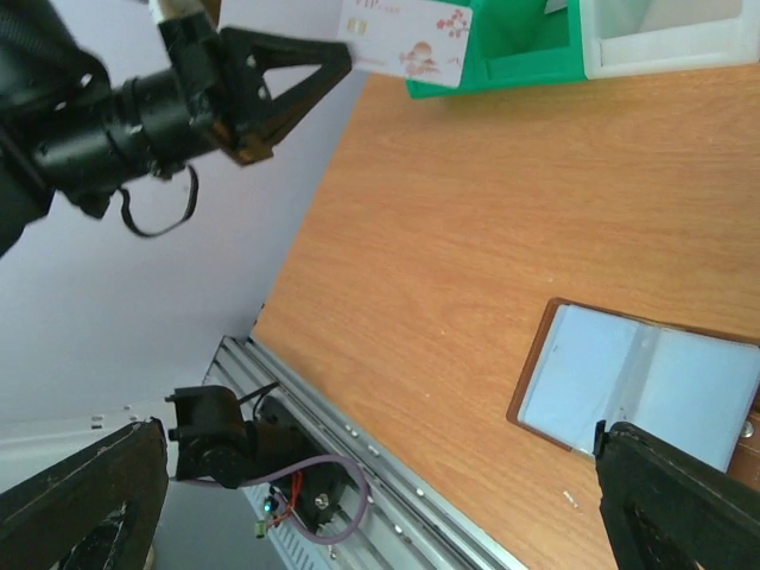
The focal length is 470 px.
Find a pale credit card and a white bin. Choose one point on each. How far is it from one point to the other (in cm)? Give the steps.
Pale credit card: pixel (399, 38), depth ~ 30.7 cm
White bin: pixel (634, 23), depth ~ 39.1 cm
Offset across the image ~ 21.1 cm
Depth offset = 39.1 - 30.7 = 8.4 cm
Total distance = sqrt(offset across the image**2 + depth offset**2) = sqrt(21.1**2 + 8.4**2) = 22.7 cm
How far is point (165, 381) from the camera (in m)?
0.758
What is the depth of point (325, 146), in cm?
80.8
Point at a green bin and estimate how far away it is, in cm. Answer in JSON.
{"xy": [518, 38], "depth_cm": 48.6}
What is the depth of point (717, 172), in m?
0.317
